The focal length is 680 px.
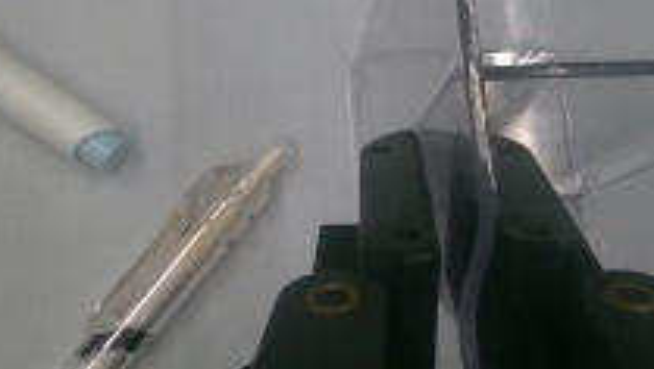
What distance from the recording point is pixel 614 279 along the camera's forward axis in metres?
0.07

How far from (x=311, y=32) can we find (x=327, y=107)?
0.071 ft

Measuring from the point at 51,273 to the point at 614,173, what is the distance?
147 millimetres

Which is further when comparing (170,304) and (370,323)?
(170,304)

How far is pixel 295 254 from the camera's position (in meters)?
0.17

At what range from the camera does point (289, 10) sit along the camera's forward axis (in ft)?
0.60

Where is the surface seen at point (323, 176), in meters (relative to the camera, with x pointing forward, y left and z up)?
(0.175, 0.000, 0.002)

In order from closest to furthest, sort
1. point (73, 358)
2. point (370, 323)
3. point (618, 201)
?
point (370, 323) < point (73, 358) < point (618, 201)

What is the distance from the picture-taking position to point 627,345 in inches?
2.54

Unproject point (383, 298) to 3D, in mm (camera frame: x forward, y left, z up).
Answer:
(72, -6, -12)

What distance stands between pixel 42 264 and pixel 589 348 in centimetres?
13.4

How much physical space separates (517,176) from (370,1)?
11.1 cm

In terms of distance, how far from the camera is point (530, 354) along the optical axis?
0.260 feet

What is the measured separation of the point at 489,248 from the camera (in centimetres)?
7.7

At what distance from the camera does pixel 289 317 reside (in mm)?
70

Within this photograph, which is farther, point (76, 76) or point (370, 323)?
point (76, 76)

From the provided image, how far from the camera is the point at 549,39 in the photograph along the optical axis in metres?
0.19

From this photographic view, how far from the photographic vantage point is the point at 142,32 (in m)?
0.18

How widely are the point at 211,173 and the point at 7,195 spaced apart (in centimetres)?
4.8

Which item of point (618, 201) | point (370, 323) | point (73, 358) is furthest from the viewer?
point (618, 201)

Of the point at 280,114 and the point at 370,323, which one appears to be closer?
the point at 370,323

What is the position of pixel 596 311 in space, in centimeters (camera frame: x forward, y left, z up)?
(6.9, -2.8, -1.3)
